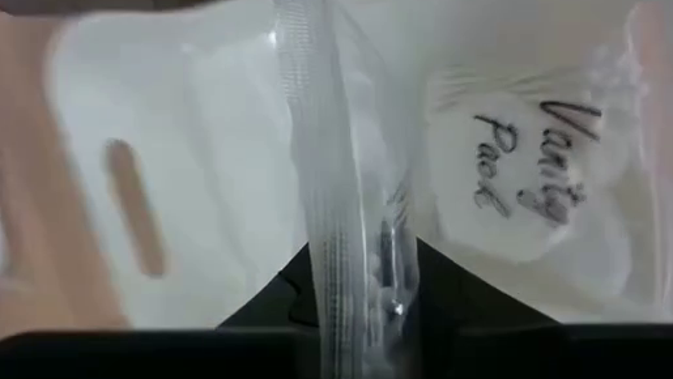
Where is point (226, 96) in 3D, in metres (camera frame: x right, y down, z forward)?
(-0.055, -0.047, 0.212)

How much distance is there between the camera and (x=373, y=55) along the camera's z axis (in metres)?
0.193

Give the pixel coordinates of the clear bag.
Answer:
(349, 201)

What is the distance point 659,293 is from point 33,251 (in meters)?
0.306

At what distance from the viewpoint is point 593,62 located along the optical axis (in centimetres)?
14.0

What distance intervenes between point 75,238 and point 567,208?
0.829 feet

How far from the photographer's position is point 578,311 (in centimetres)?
15.2

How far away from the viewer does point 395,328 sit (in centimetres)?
7.8

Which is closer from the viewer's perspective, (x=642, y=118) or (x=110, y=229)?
(x=642, y=118)

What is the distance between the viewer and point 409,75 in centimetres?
19.4

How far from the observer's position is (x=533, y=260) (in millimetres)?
171

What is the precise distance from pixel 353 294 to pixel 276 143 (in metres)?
0.150

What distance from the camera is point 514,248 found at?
0.575 feet

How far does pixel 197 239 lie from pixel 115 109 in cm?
8.2

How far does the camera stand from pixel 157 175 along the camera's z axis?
0.230m

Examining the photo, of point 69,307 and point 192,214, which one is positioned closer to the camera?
point 192,214

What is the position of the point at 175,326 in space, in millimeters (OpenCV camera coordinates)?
(-94, 80, 250)

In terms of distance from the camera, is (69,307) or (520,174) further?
(69,307)
